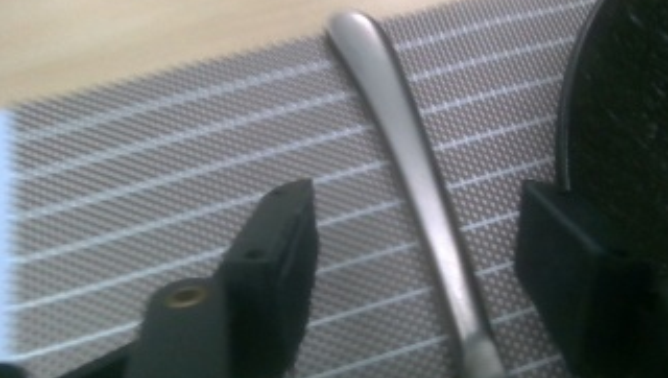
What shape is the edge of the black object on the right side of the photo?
Its visible edge is curved.

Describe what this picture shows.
A gripper's two dark fingers are on either side of a metal utensil handle on a grey mat with pale stripes, with a black object at the right and a light wooden surface at the top.

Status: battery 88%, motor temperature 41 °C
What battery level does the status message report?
The battery level is 88%.

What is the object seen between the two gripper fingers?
It is a shiny metal utensil handle.

How far off is the utensil handle seen at (x=406, y=145) from the point at (x=7, y=44)? (in m)
Just about 0.162 meters.

